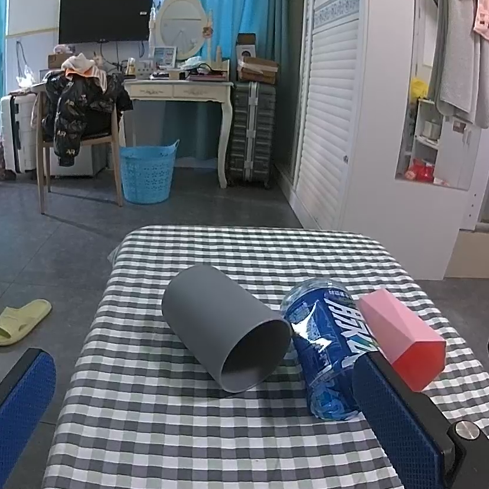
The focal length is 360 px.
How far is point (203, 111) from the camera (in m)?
2.514
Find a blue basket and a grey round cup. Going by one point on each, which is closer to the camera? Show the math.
Blue basket: at (149, 173), depth ≈ 197.7 cm
Grey round cup: at (226, 327), depth ≈ 25.9 cm
Depths: 25.9 < 197.7
Closer: grey round cup
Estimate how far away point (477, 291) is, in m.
1.354
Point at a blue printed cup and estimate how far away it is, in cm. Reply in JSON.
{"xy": [326, 348], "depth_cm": 24.0}
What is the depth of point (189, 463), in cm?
21.7
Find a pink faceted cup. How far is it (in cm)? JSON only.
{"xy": [398, 339], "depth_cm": 25.3}
